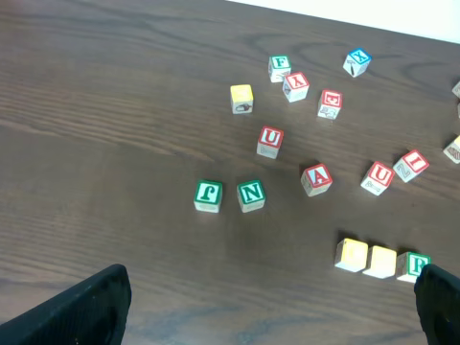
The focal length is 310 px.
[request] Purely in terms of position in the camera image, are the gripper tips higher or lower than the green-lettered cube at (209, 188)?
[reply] In the camera image, the gripper tips appear lower than the green-lettered cube at (209, 188).
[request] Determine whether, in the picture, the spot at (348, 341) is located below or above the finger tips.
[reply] In the picture, the spot at (348, 341) is below the finger tips.
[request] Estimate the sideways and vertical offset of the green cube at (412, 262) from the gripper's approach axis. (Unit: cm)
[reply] The in-plane displacement from the gripper axis to the green cube at (412, 262) amounts to 17.2 centimeters to the right and 18.9 centimeters down.
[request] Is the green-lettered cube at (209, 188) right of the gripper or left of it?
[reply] The green-lettered cube at (209, 188)? left.
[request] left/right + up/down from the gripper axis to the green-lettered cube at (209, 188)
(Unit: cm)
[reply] It's 7.6 centimeters to the left and 11.6 centimeters down in the gripper's frame.
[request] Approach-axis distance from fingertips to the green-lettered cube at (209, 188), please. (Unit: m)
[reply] I'd say 0.269 meters.
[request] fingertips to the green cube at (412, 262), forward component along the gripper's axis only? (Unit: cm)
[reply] 21.8 centimeters forward.
